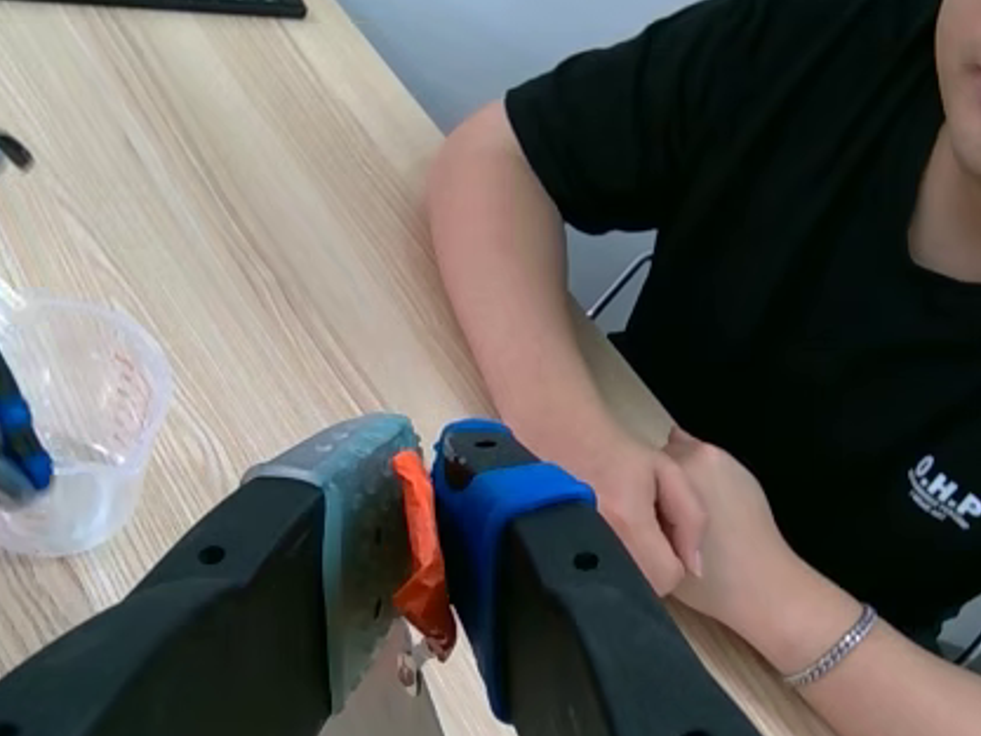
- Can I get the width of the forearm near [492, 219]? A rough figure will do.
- about 3 in
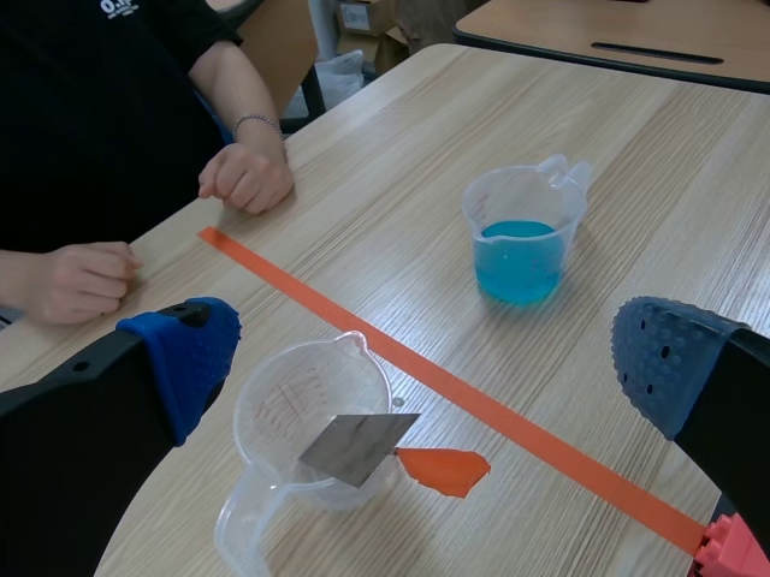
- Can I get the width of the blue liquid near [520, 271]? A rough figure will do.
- about 3 in
